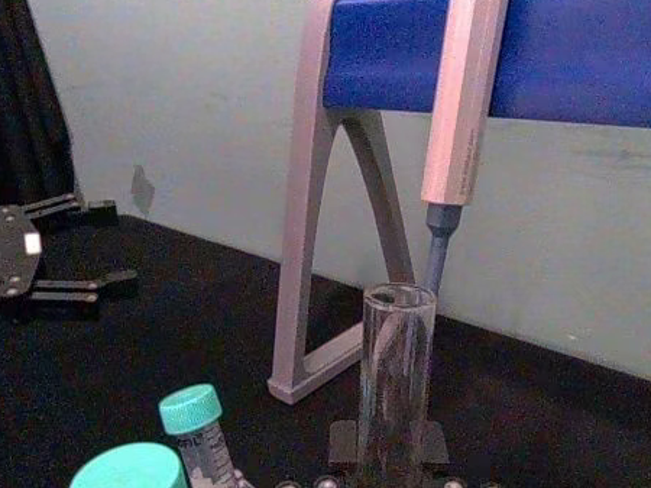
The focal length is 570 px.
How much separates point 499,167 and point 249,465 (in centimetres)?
28.1

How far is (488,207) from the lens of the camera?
1.489 ft

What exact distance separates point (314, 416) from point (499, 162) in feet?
0.773

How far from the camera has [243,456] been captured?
0.364 meters

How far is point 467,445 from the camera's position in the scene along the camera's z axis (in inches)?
14.04

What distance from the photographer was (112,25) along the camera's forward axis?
75.0cm

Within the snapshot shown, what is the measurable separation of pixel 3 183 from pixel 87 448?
68.9cm

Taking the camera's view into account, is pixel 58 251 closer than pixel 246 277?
No

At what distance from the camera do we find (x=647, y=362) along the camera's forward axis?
40.2 centimetres

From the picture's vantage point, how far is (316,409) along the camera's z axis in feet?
1.334

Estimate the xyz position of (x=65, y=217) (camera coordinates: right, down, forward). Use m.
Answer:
(-0.178, -0.018, 0.403)

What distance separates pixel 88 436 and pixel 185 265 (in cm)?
29.9

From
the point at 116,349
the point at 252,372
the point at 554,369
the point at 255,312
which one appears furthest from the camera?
the point at 255,312

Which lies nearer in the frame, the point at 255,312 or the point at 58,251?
the point at 255,312

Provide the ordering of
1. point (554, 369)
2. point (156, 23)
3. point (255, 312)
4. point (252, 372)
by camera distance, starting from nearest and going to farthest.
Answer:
point (554, 369) → point (252, 372) → point (255, 312) → point (156, 23)

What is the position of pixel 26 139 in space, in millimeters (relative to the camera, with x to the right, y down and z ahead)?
(-462, -161, 912)

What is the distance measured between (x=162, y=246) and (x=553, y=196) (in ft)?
1.643

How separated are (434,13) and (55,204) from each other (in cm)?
28.1

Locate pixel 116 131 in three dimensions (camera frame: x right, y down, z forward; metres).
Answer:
(-0.297, -0.161, 0.833)

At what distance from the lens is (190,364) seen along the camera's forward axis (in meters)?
0.474

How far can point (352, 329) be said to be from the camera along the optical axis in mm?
478

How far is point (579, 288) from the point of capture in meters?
0.421
